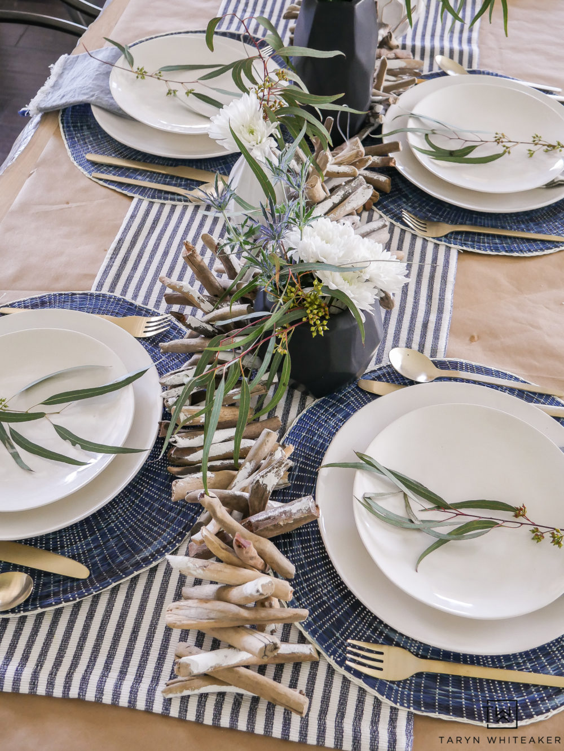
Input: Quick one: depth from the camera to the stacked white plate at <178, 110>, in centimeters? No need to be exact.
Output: Roughly 110 centimeters.
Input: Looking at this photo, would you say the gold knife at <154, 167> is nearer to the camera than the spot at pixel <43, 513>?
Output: Nope.
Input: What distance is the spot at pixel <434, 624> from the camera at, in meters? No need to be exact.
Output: Roughly 0.76 meters.
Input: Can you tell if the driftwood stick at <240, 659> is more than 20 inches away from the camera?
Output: Yep.
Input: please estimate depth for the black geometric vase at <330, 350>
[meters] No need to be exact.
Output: Roughly 0.82 meters.
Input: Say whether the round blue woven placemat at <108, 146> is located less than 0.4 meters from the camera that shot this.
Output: Nope.
